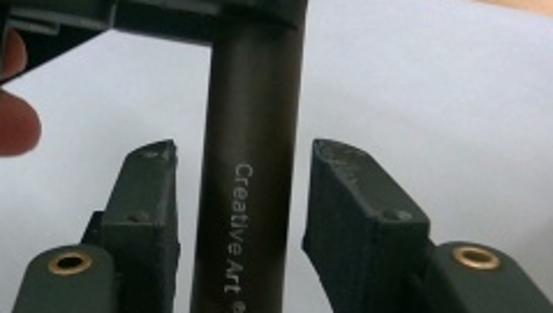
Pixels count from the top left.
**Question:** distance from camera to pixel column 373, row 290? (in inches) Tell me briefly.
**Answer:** Pixel column 373, row 290 lies at roughly 3.2 inches from the camera.

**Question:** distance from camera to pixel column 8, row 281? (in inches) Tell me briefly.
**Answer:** Pixel column 8, row 281 lies at roughly 8.5 inches from the camera.

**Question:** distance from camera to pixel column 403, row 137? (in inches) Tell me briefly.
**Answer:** Pixel column 403, row 137 lies at roughly 10.6 inches from the camera.

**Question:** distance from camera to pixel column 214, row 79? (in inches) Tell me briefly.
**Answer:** Pixel column 214, row 79 lies at roughly 4.0 inches from the camera.

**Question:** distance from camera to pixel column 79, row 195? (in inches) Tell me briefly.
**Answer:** Pixel column 79, row 195 lies at roughly 10.1 inches from the camera.

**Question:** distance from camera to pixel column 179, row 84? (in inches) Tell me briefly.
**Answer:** Pixel column 179, row 84 lies at roughly 13.1 inches from the camera.

